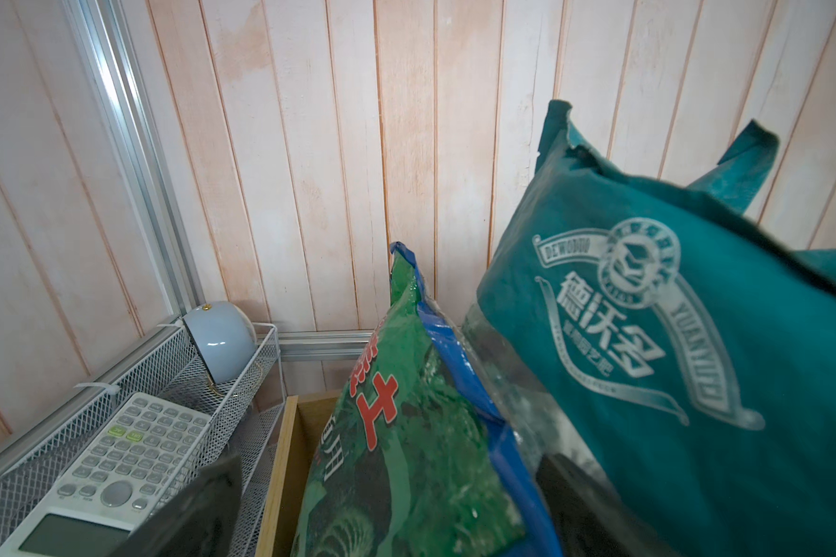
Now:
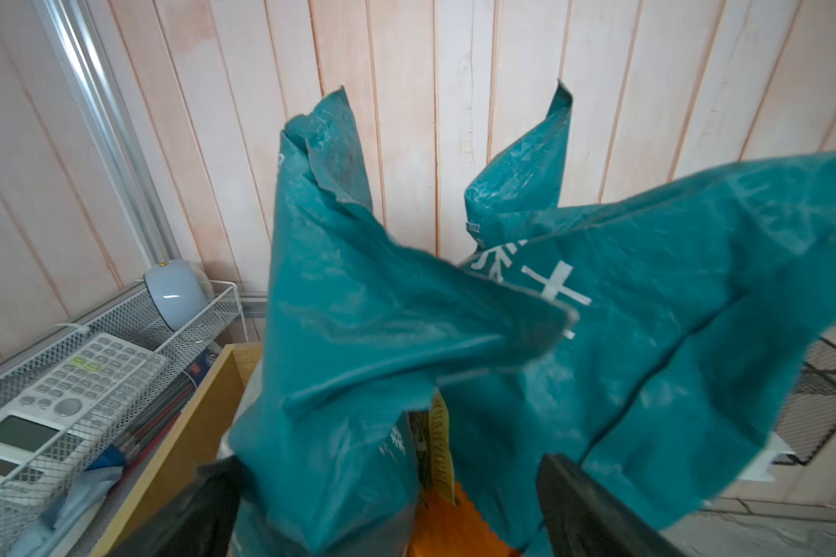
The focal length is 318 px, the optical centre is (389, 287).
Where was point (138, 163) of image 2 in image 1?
[166, 195]
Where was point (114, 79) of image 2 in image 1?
[147, 105]
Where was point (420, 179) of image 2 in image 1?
[477, 212]
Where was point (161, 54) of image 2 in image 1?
[206, 81]
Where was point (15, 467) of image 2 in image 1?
out of view
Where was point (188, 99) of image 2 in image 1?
[232, 129]
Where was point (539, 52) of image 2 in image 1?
[597, 95]
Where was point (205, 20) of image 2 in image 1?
[261, 49]
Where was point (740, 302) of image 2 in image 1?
out of view
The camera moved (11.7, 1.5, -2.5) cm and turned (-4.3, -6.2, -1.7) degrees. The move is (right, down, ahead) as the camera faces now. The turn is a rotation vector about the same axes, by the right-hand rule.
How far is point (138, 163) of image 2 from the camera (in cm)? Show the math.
Same point in image 1: (166, 195)
Lens distortion: small
Without the rotation = (166, 195) rotated by (4.3, 6.2, 1.7) degrees = (212, 170)
Disparity in x = 212 - 138 = 74 px
Pixels from centre = 212 - 389 = -177 px
Depth = (focal length * move right - pixels from centre * move ahead) / disparity = (318 * 11.7 - (-177) * (-2.5)) / 74 = (3720.6 - 442.5) / 74 = 3278.1 / 74 = 44.3 cm
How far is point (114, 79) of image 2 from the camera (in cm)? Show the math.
Same point in image 1: (147, 105)
Lens distortion: small, but non-square pixels can throw off triangulation
Depth by eye ≈ 40.2 cm
